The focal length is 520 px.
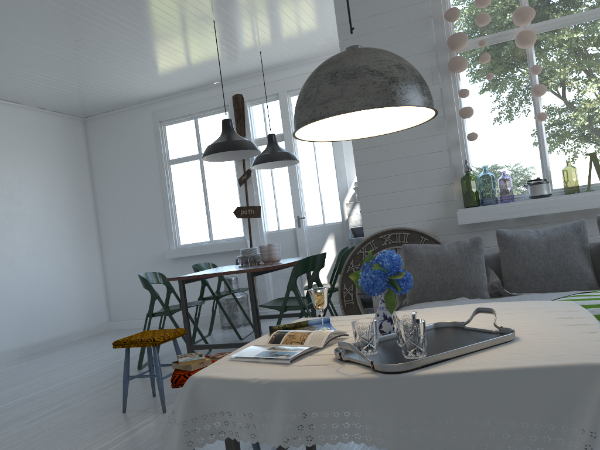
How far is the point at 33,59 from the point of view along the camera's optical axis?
620 centimetres

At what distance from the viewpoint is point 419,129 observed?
465cm

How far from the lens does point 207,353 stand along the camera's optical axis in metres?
5.77

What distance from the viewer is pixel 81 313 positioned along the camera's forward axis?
840 cm

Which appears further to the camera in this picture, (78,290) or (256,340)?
(78,290)

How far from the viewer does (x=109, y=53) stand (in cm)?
631

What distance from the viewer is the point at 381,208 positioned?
189 inches

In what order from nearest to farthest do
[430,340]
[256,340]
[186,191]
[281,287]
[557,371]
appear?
[557,371] → [430,340] → [256,340] → [281,287] → [186,191]

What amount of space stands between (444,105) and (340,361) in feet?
10.9

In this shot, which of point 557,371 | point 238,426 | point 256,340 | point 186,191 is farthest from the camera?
point 186,191

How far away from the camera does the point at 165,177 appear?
27.6 ft

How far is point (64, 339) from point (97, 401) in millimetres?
4029

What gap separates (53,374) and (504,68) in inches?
218

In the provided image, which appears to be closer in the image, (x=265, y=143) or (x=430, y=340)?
(x=430, y=340)

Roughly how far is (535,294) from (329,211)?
4118 millimetres

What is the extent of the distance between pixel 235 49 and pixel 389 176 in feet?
10.4

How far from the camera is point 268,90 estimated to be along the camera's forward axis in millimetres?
7689

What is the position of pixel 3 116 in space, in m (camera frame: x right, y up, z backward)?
(-4.27, 1.70, -7.48)

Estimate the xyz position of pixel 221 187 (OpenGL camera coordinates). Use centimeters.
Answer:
(-122, 74, -813)

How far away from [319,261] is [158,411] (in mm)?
1833

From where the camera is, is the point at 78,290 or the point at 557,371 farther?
the point at 78,290

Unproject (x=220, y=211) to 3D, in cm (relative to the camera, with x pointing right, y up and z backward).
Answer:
(-125, 36, -816)

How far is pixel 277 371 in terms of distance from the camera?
5.93 ft
